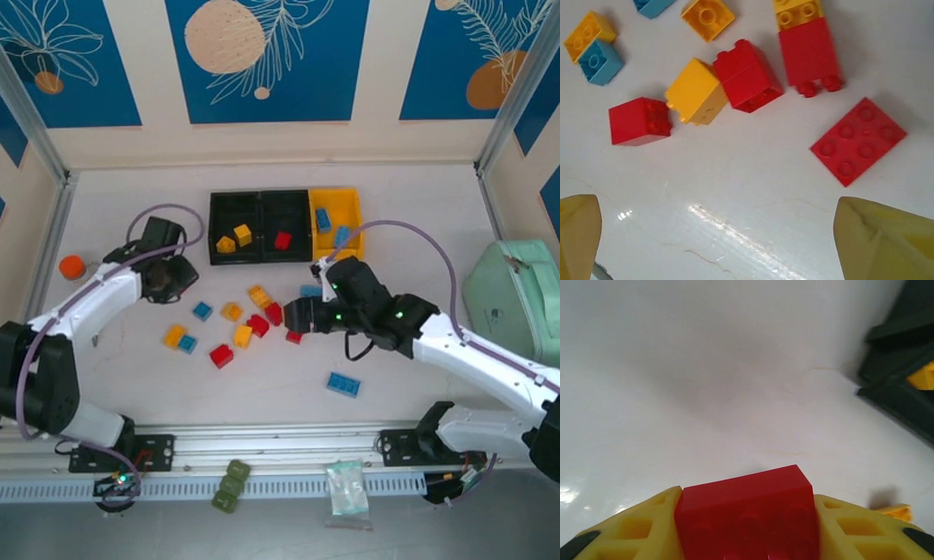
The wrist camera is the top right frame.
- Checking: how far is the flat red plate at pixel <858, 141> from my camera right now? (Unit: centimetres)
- 20.1cm
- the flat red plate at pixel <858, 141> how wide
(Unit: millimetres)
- 30mm
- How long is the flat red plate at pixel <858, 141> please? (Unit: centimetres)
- 4.7cm
